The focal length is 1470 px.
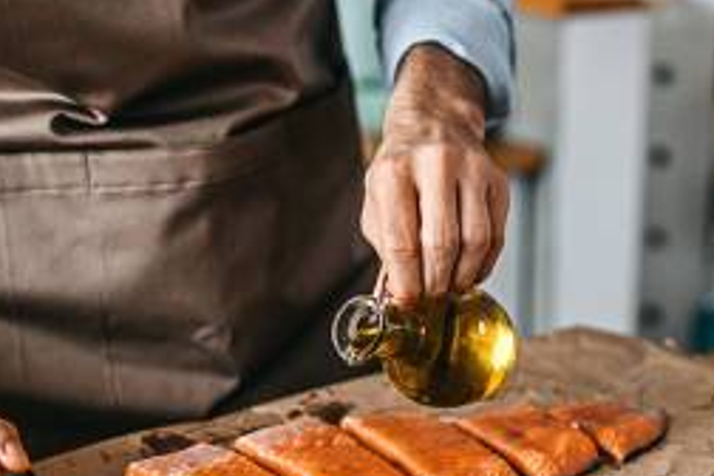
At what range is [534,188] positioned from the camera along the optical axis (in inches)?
119

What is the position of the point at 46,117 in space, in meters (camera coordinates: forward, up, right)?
(1.34, 0.11, -0.27)

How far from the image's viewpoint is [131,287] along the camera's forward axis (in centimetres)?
139

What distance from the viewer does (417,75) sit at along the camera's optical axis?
1.38 meters

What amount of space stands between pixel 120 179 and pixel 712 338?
196 cm

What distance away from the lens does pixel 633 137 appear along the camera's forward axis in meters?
2.93

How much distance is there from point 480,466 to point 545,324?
6.21 feet

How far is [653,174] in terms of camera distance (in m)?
2.99

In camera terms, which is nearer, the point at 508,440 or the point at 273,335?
the point at 508,440

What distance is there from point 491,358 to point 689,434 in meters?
0.21

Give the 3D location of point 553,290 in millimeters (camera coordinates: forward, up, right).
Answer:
(3029, -108, 407)

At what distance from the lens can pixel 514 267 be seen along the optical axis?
9.93ft

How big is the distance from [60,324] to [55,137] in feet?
0.59

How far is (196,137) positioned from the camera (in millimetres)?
1380

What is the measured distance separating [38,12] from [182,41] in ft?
0.42

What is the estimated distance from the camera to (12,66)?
1.34 m

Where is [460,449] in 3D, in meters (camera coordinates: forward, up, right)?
(1.22, -0.18, 0.09)

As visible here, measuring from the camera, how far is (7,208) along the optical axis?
137 centimetres

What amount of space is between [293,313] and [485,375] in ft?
0.98
